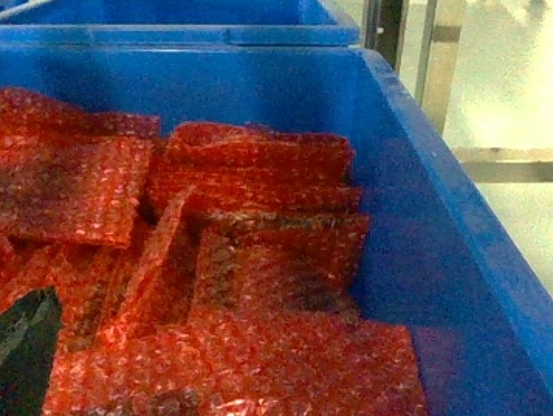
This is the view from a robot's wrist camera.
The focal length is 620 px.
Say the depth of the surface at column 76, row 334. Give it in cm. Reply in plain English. The estimated depth of the surface at column 76, row 334 from the camera is 31.2 centimetres.
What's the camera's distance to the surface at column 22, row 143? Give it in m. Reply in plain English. The range from the camera to the surface at column 22, row 143 is 0.463 metres.
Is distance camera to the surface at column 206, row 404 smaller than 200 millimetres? no
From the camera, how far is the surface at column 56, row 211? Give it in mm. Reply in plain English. The camera is separated from the surface at column 56, row 211 by 392 millimetres.
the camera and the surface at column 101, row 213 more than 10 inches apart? yes
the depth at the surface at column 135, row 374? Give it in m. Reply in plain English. The surface at column 135, row 374 has a depth from the camera of 0.264 metres.
